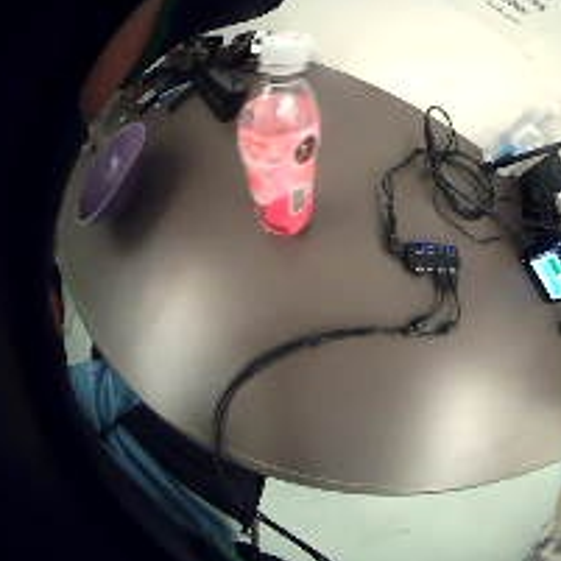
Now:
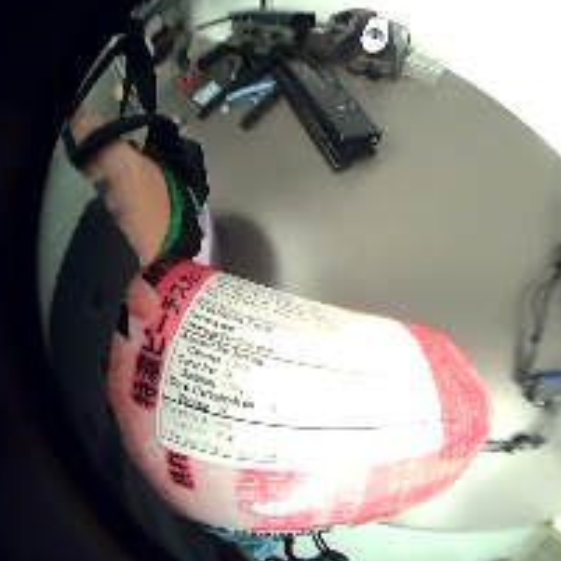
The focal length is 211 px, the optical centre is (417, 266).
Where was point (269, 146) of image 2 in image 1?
[190, 120]
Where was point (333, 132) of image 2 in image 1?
[230, 99]
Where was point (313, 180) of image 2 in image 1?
[215, 129]
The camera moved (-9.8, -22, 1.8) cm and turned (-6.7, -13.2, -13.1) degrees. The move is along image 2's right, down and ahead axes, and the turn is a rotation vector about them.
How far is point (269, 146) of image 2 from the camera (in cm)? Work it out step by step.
Match in image 1: (190, 120)
Lens distortion: too large to triangulate
Depth ~ 21.9 cm
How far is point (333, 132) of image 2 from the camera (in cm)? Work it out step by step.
Match in image 1: (230, 99)
Lens distortion: too large to triangulate
Depth ~ 21.6 cm
